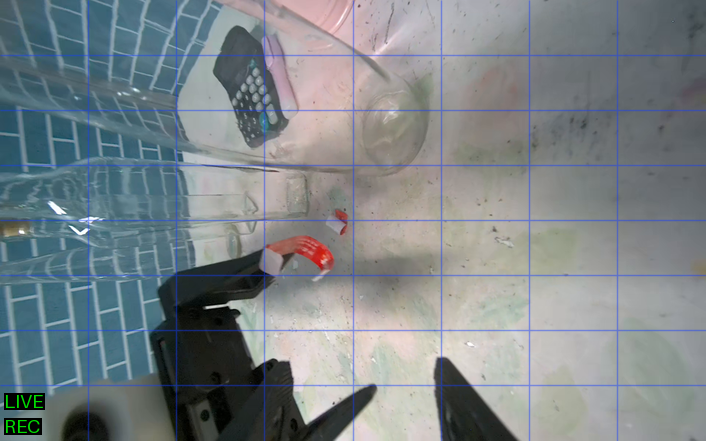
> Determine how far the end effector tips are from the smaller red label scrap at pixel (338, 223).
roughly 188mm
